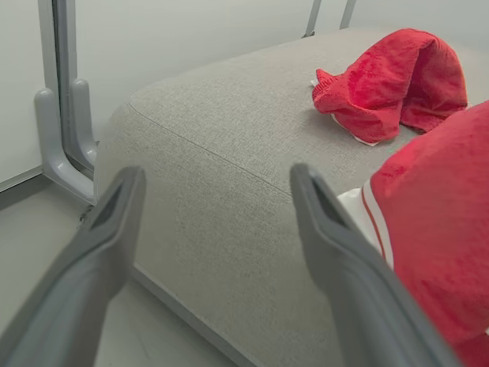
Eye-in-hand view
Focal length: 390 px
Ignore everything else; how wide is the plain red garment at (x=400, y=87)?
A) 7.1 centimeters
B) 3.4 centimeters
C) 15.1 centimeters
C) 15.1 centimeters
Estimate depth: the plain red garment at (x=400, y=87).
A) 28.7 centimeters
B) 41.8 centimeters
B) 41.8 centimeters
